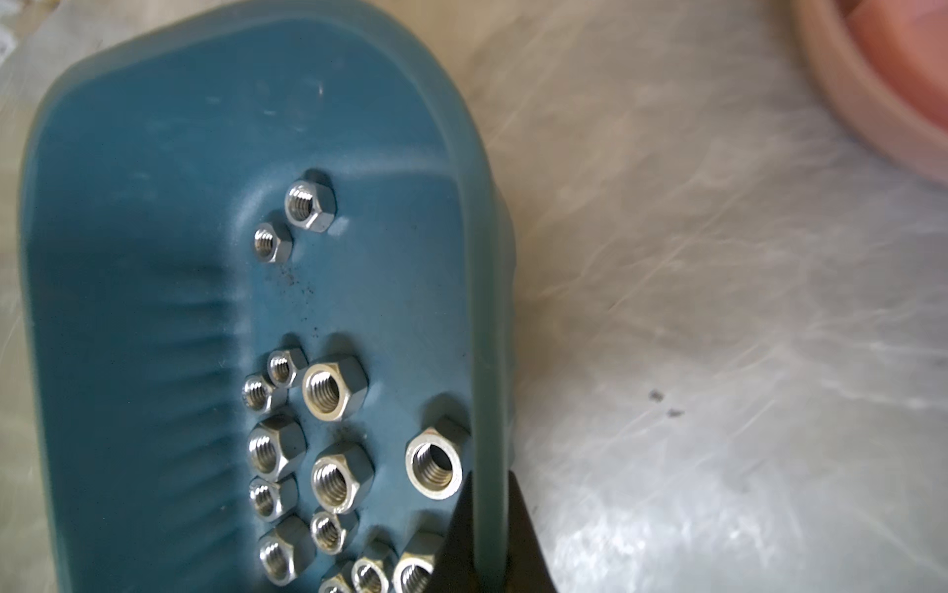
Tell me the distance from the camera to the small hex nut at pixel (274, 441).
I'd estimate 15.1 cm.

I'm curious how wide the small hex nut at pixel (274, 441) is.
About 2.7 cm.

